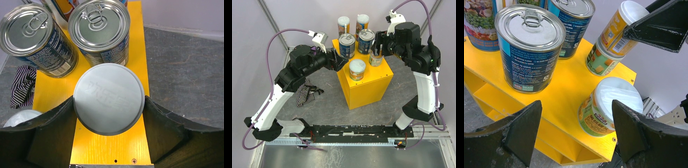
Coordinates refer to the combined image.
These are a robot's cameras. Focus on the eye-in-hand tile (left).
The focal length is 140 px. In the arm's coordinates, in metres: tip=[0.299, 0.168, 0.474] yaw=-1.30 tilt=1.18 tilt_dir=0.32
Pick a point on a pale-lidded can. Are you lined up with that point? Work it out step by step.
Pale-lidded can: at (108, 103)
Going straight down, the gripper lands at: (110, 99)
Error right in the image ≈ 0.002 m
Error up in the image ≈ -0.009 m
Image right, in the arm's axes = (cos(yaw), sin(yaw)) = (cos(-1.30), sin(-1.30)) = (0.267, -0.964)
Image up, in the arm's axes = (-sin(yaw), cos(yaw)) = (0.964, 0.267)
Move = error right × image right + error up × image up = 0.002 × (0.267, -0.964) + (-0.009) × (0.964, 0.267) = (-0.008, -0.004) m
Target = tip + move = (0.299, 0.168) + (-0.008, -0.004) = (0.291, 0.164) m
Distance to move = √((-0.008)² + (-0.004)²) = 0.009 m
Lined up (within 0.02 m)? 0.009 < 0.02, so yes
